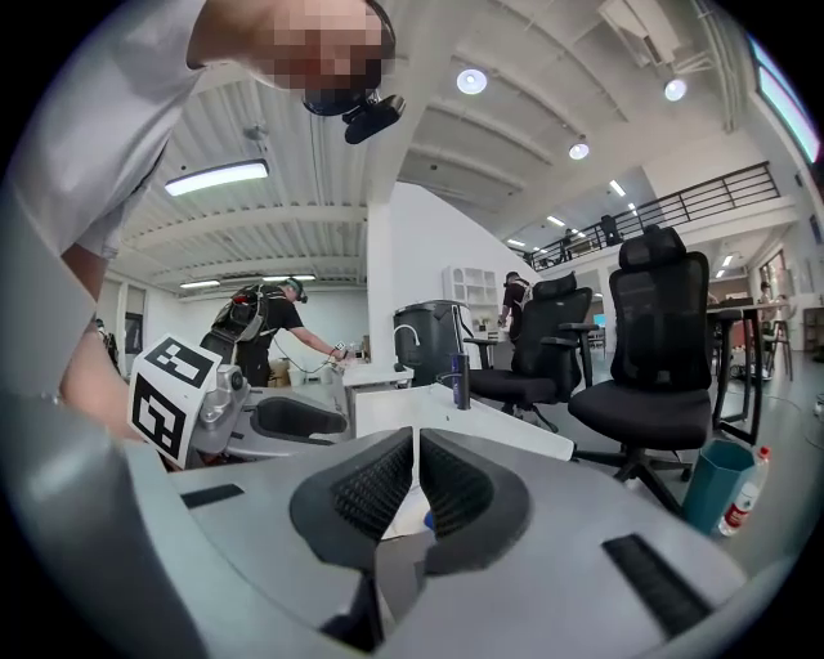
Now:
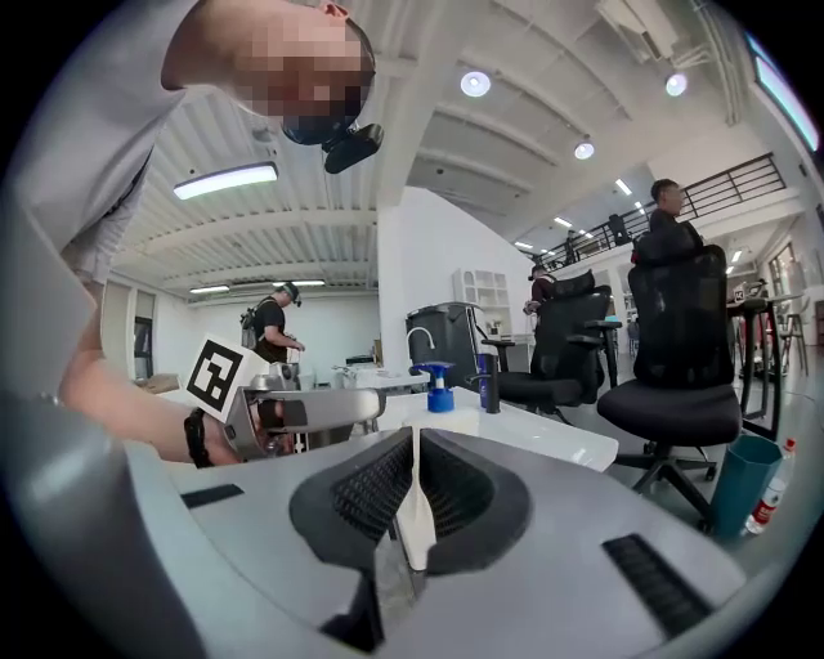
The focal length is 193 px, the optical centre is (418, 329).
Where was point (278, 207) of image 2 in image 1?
[269, 203]
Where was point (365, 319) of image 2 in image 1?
[354, 315]
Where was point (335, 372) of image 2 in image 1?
[324, 367]
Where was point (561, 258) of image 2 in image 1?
[554, 256]
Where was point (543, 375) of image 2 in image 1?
[525, 373]
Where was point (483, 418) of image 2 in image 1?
[454, 415]
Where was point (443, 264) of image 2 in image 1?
[433, 261]
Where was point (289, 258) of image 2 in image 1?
[279, 252]
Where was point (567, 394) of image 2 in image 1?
[540, 393]
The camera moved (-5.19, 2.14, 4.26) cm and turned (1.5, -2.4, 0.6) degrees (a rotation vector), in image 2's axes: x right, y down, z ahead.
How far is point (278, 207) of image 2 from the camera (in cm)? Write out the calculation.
In image 1: (269, 203)
Lens distortion: too large to triangulate
Depth ≈ 201.5 cm
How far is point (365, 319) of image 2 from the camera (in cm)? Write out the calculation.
In image 1: (354, 315)
Lens distortion: small
Without the rotation = (354, 315) rotated by (-1.5, 2.4, -0.6) degrees = (363, 321)
Parallax in x = 363 − 365 = -2 px, too small to triangulate
Depth ≈ 496.6 cm
